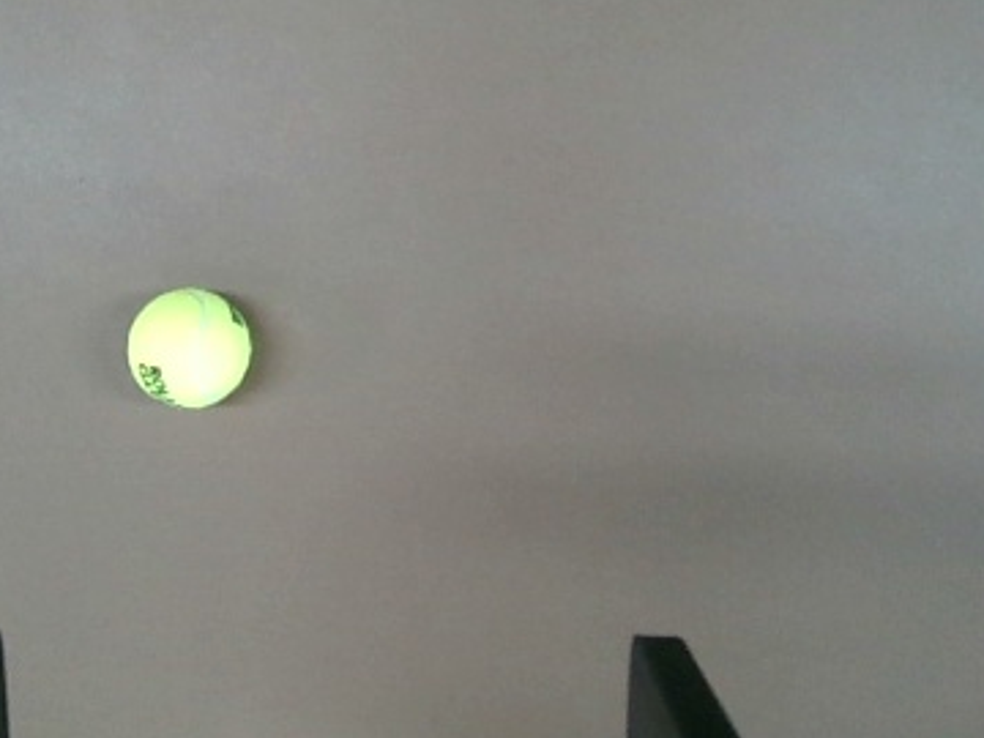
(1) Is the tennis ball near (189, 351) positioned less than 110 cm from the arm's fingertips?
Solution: yes
